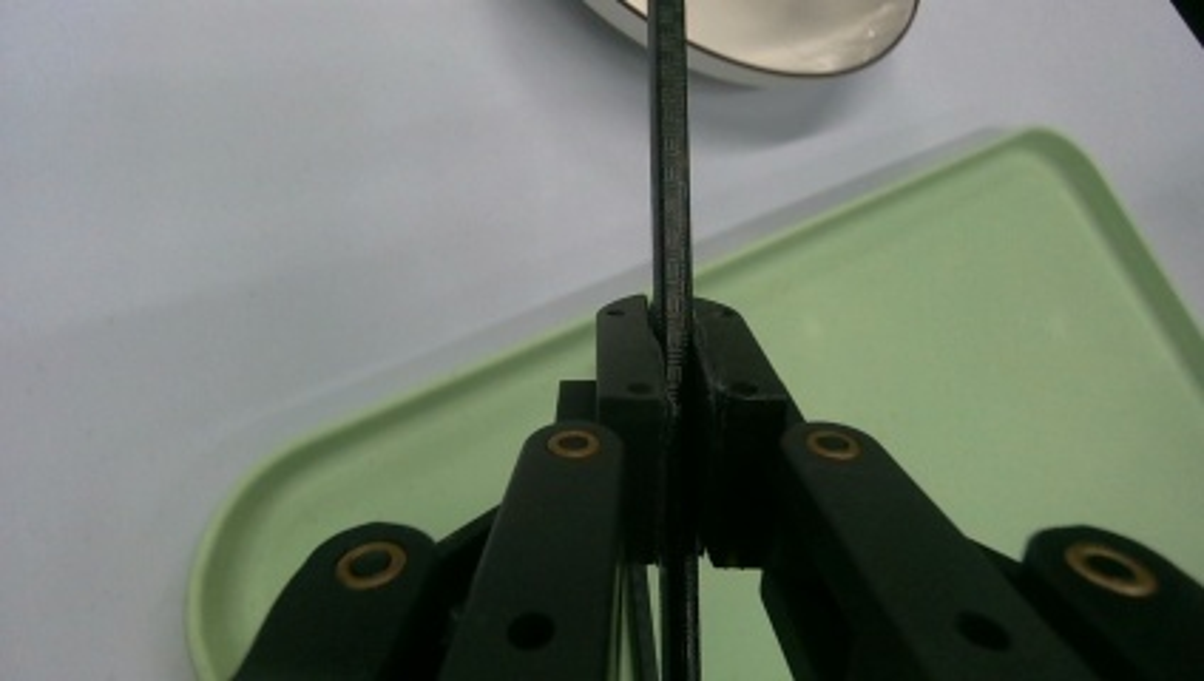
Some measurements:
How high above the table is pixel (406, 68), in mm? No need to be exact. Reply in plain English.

Its height is 0mm.

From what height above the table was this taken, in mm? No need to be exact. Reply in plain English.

It's 167mm up.

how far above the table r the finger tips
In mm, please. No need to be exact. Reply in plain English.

I'd estimate 70mm.

